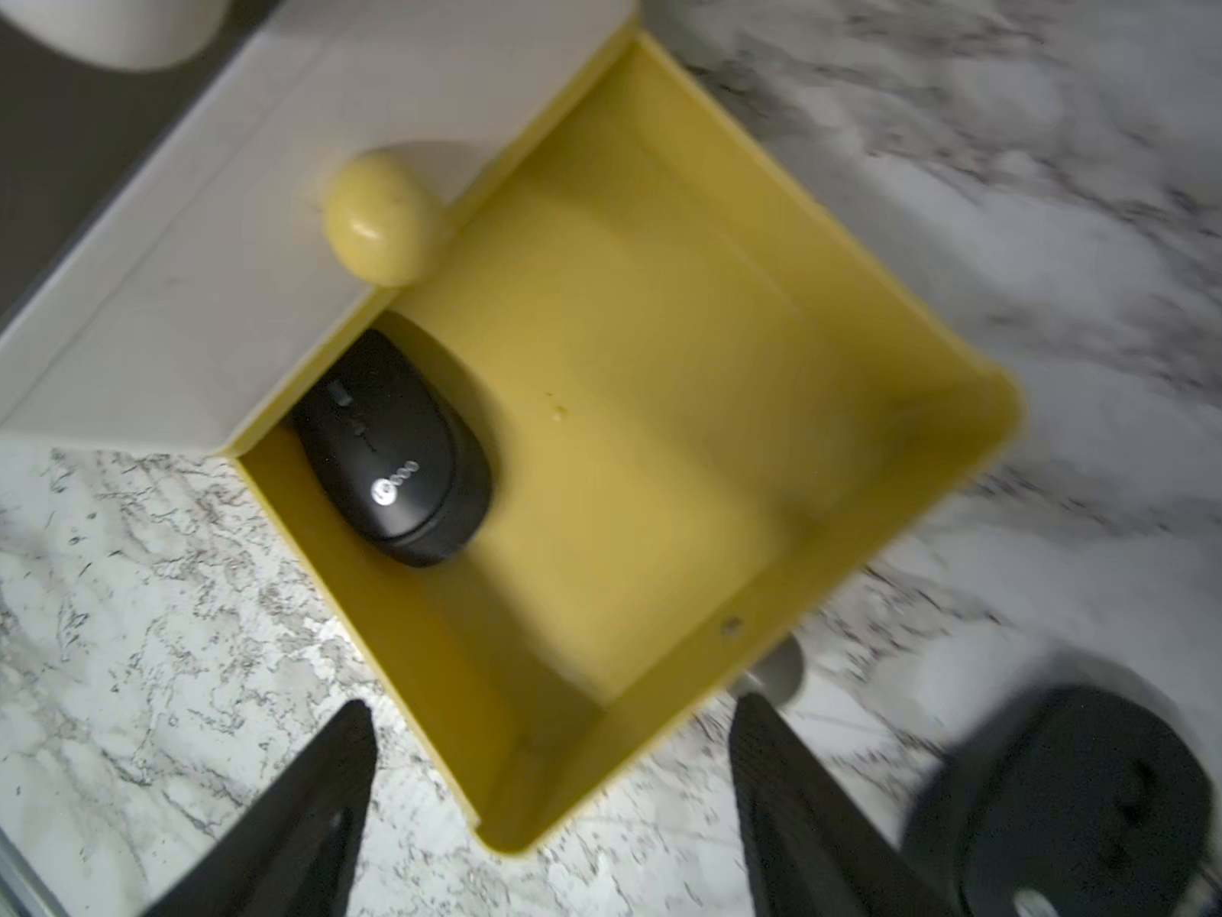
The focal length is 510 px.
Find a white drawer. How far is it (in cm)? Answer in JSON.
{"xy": [147, 303], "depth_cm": 10.6}
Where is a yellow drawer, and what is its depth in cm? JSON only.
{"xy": [703, 396], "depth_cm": 21.0}
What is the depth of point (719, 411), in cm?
20.8
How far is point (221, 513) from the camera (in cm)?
25.2
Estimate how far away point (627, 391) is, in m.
0.215
